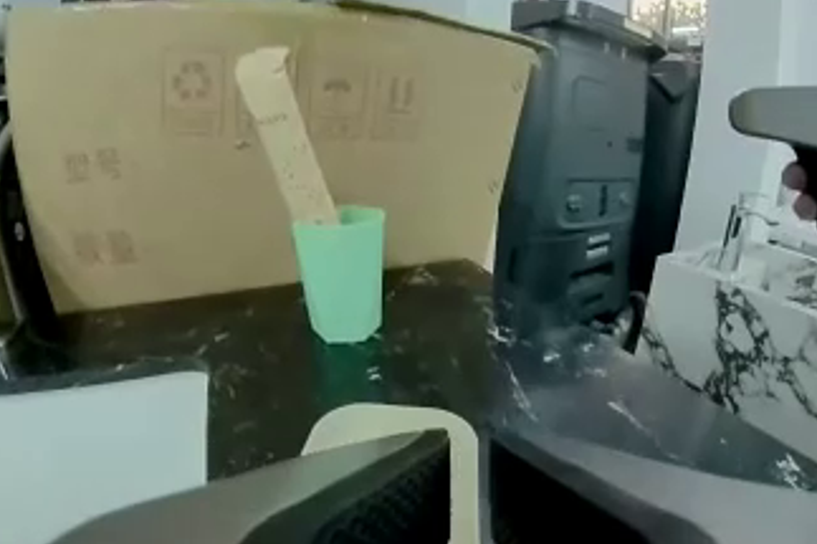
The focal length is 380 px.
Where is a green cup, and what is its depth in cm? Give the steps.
Location: (342, 259)
Endpoints: (302, 274), (380, 274)
Apparent size = 380 - 302 = 78 px
Physical size ≈ 5.6 cm
Distance = focal length · physical size / apparent size = 380 · 5.6 / 78 = 27.3 cm
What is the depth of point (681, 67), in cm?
114.8
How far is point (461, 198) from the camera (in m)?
0.44
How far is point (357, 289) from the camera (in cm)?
26.9
